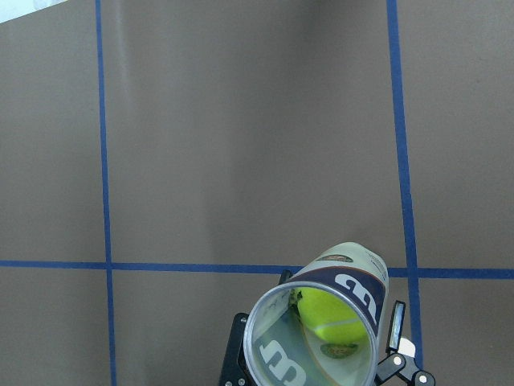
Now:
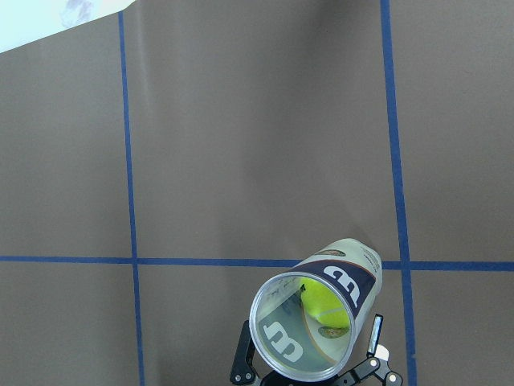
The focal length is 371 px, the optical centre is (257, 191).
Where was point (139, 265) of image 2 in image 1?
[113, 271]
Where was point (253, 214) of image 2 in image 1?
[242, 215]
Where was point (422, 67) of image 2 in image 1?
[433, 55]
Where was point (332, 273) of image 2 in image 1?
[345, 283]
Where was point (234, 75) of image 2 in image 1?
[224, 61]
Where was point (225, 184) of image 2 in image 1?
[211, 181]
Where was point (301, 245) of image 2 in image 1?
[296, 250]
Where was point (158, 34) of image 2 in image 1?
[139, 15]
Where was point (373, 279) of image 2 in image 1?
[384, 289]
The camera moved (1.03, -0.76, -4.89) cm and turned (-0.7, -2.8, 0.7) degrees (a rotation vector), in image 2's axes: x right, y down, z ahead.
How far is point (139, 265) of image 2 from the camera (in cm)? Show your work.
Match in image 1: (113, 271)
Lens distortion: small
Corrected for the turn = (113, 271) rotated by (0.7, 2.8, -0.7) degrees = (135, 267)
Disparity in x = 135 − 139 = -4 px, too small to triangulate
Estimated depth ≈ 58.8 cm
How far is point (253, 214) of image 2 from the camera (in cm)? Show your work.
Match in image 1: (242, 215)
Lens distortion: small
Corrected for the turn = (242, 215) rotated by (0.7, 2.8, -0.7) degrees = (260, 211)
Disparity in x = 260 − 253 = 7 px, too small to triangulate
Estimated depth ≈ 50.5 cm
